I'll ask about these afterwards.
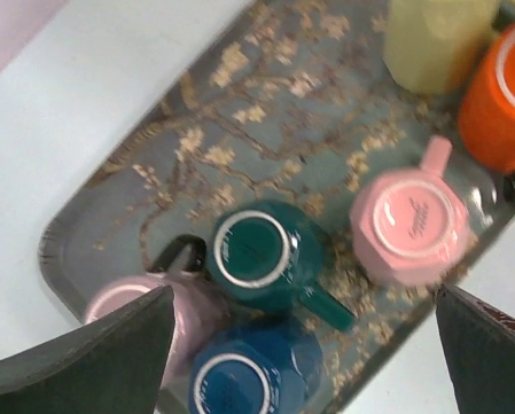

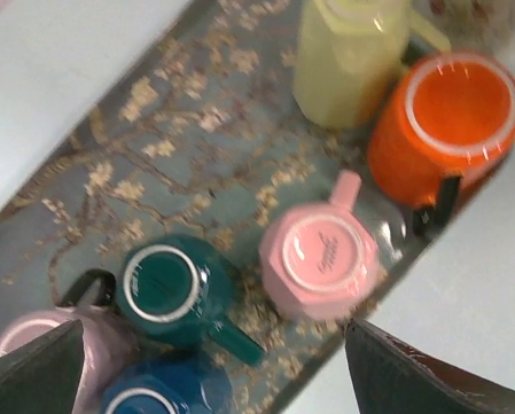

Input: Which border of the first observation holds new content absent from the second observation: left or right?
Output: Left.
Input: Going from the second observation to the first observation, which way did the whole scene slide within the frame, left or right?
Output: Right.
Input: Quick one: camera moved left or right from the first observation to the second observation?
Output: Right.
